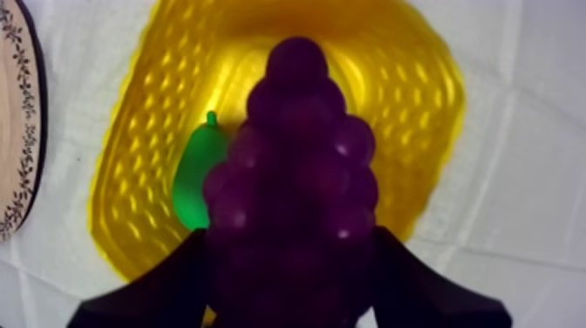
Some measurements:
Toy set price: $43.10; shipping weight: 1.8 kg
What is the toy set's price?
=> $43.10
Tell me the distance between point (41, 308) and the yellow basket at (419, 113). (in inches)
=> 17.2 inches.
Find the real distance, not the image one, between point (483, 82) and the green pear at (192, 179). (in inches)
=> 10.0 inches.
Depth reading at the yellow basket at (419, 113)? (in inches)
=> 8.2 inches.
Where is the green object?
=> The green object is in the yellow basket, next to the purple grapes.
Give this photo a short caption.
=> Toy grapes held over a yellow basket
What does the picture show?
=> A gripper holds a bunch of purple toy grapes over a yellow basket with a green pear-shaped toy in it, on a white surface beside the patterned edge of a round object.
